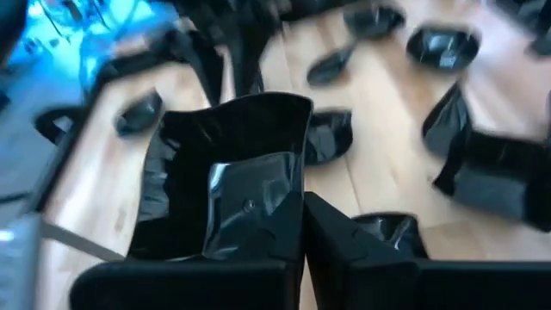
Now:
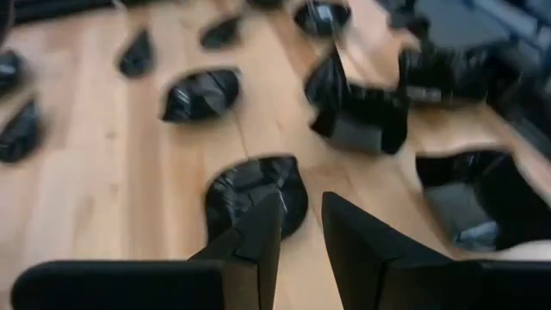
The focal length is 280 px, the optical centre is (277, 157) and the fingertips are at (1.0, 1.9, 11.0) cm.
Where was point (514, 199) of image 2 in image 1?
out of view
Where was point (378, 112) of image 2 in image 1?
[517, 171]
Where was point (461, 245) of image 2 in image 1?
out of view
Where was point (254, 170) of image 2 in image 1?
[371, 228]
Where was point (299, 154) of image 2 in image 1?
[418, 211]
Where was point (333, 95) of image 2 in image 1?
[458, 145]
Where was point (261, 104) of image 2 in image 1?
[372, 149]
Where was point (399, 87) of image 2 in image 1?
[548, 137]
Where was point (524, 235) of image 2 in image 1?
out of view
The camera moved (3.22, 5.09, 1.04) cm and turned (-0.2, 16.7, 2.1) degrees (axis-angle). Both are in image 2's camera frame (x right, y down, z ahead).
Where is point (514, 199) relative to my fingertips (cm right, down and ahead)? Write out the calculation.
Match in image 1: out of view, so can't triangulate
Depth by eye: about 22.8 cm
Right of the camera: about 19.6 cm
Down from the camera: about 3.4 cm
Offset = (right, down, depth) - fingertips = (19.6, 3.4, 22.8) - (1.0, 1.9, 11.0) = (18.6, 1.5, 11.8) cm
Between the fingers? no
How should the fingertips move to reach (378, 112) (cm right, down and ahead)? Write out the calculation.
Match in image 1: (517, 171)
Lens distortion: small
Without the rotation = (517, 171) rotated by (0.2, -16.7, -2.1) degrees = (401, 162)
Shift in y = 162 - 112 = 50 px
Pixels from centre = 162 - 157 = 5 px
Depth = (focal length * move down - pixels from centre * move ahead) / shift = (280 * 5.09 - 5 * 1.04) / 50 = (1425.2 - 5.2) / 50 = 1420 / 50 = 28.4 cm
Right of the camera = (x - centre x) * depth / focal length = (378 - 277) * 28.4 / 280 = 10.2 cm
Down from the camera = (y - centre y) * depth / focal length = (112 - 157) * 28.4 / 280 = -4.6 cm
Offset = (right, down, depth) - fingertips = (10.2, -4.6, 28.4) - (1.0, 1.9, 11.0) = (9.2, -6.5, 17.4) cm
Between the fingers? no
